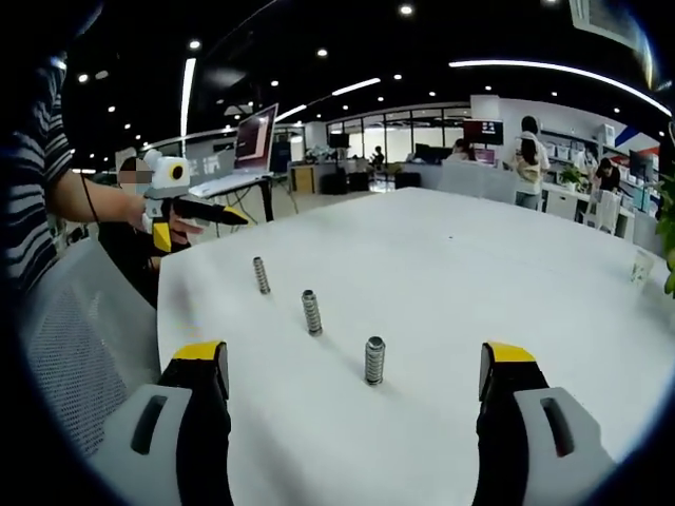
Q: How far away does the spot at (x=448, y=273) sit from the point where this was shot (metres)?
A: The spot at (x=448, y=273) is at a depth of 0.35 meters.
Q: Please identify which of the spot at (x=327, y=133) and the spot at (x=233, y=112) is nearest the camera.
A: Looking at the spot at (x=327, y=133) and the spot at (x=233, y=112), what sits nearer the lens is the spot at (x=233, y=112).
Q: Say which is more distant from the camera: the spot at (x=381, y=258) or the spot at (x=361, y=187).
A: Given the spot at (x=381, y=258) and the spot at (x=361, y=187), the farther one from the lens is the spot at (x=361, y=187).
